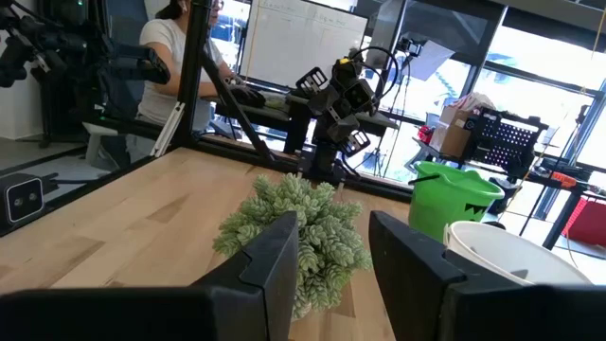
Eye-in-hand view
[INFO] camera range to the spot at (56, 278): 12 inches
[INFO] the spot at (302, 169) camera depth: 30 inches
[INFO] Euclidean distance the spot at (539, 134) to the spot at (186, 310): 108 inches
